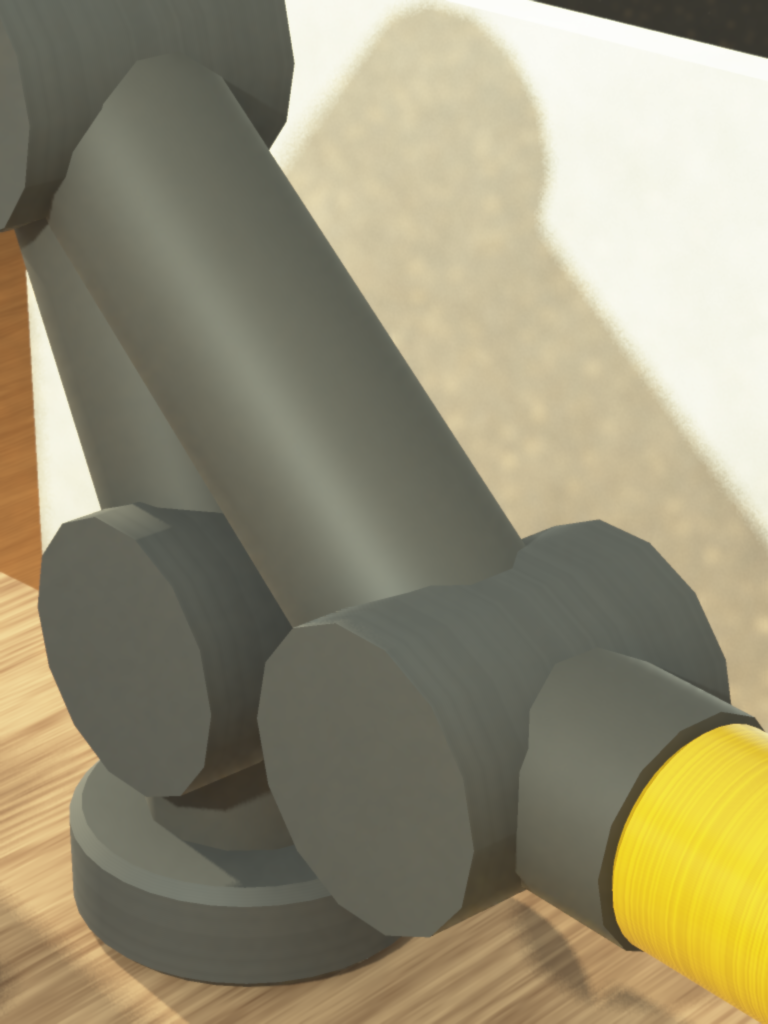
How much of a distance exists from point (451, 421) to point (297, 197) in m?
0.28

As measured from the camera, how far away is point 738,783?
2.115 ft

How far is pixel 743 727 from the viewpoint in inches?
26.31

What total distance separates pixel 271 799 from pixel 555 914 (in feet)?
0.34

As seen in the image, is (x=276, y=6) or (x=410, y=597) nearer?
(x=410, y=597)

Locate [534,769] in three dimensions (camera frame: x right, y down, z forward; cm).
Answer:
(3.7, 6.3, 67.2)

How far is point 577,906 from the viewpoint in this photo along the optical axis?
2.202ft

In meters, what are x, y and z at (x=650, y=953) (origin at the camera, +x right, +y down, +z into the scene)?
(0.065, 0.107, 0.665)

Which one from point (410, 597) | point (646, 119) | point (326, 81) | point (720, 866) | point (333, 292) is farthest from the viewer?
point (326, 81)

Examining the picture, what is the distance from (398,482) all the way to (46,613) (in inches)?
5.85

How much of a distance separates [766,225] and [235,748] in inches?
10.47

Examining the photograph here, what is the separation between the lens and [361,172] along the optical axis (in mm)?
1027

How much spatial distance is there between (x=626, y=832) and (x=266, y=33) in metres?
0.27

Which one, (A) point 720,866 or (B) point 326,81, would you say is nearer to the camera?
(A) point 720,866

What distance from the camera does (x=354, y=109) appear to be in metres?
1.02

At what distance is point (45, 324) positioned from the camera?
798mm

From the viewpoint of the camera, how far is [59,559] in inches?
31.47

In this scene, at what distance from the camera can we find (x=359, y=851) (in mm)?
707

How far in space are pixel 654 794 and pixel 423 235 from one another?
404 mm

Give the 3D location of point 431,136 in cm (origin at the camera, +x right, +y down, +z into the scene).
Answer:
(1.7, -13.7, 99.6)

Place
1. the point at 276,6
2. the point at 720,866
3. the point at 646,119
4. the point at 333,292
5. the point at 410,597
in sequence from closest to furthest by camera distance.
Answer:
the point at 720,866
the point at 410,597
the point at 333,292
the point at 276,6
the point at 646,119

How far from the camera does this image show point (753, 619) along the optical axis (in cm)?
96.2

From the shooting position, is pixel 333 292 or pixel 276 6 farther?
pixel 276 6
